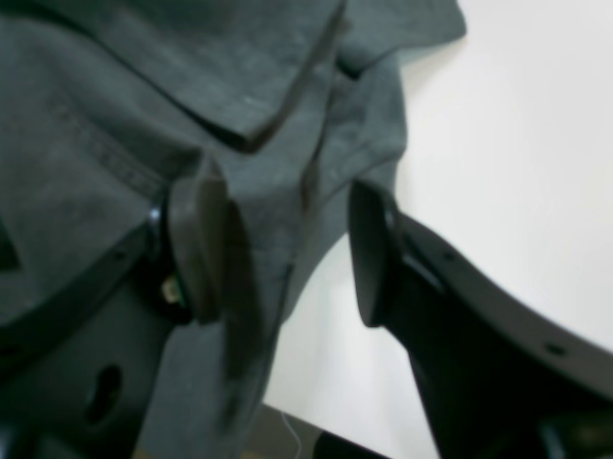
Checking: how far is the bare worktop at 548,159 from pixel 562,176? No need to be exact. Spell it out.
Answer: one centimetre
Checking: how far is pixel 279,371 from pixel 592,76? No need to be exact. Spell it out.
Answer: twenty-one centimetres
Checking: how far is pixel 594,195 from pixel 603,82? No need to be exact. Spell it out.
Answer: six centimetres
Checking: how far is pixel 297,376 from pixel 511,94? No need to be exact. Spell it out.
Answer: seventeen centimetres
What distance is the bare worktop at 548,159 from the camera at? No need to be exact. Spell it out.
Answer: eighteen centimetres
What's the depth to pixel 592,76? No need to be exact. Spell it out.
Answer: eighteen centimetres
What distance is pixel 297,376 from the camera at? No need to be exact. Spell it out.
Answer: seventeen centimetres
